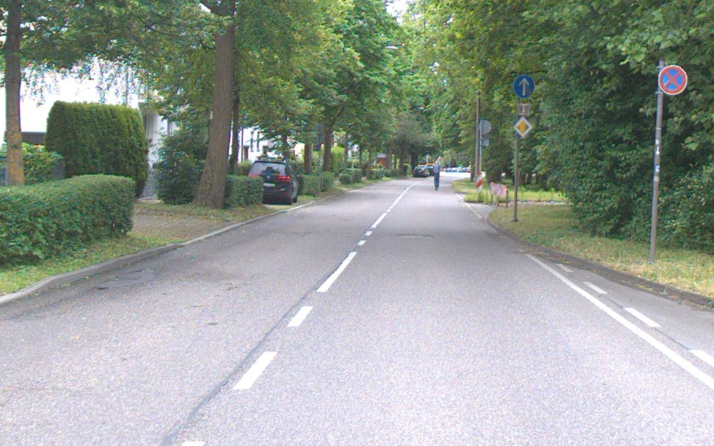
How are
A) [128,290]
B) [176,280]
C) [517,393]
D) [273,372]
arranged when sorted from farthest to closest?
[176,280]
[128,290]
[273,372]
[517,393]

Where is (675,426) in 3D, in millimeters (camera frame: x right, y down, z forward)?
(1977, 1201, 6670)

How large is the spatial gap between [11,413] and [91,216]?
10.7 m

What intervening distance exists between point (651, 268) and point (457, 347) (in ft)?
22.9

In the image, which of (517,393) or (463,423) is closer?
(463,423)

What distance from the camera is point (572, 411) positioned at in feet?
23.3

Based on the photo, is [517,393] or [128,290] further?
[128,290]

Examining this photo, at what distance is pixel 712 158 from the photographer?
59.0ft

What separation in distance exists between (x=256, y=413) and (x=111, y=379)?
1581 mm

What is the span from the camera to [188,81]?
3541cm

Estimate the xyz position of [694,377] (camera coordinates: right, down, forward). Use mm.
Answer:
(2570, 1127, 8180)

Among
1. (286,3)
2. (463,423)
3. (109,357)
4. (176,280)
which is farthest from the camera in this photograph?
(286,3)

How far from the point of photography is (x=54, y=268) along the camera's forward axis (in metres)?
15.4

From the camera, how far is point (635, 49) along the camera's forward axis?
16481mm

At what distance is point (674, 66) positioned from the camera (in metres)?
18.3

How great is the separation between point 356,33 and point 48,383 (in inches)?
1684

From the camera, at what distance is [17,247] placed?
14.4 m

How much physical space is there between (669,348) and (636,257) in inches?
331

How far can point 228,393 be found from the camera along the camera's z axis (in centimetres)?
770

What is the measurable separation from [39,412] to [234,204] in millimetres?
23511

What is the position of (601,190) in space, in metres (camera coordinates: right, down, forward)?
(4.81, -0.61, 21.07)

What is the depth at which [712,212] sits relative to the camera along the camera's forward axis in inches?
697

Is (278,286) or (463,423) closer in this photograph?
(463,423)
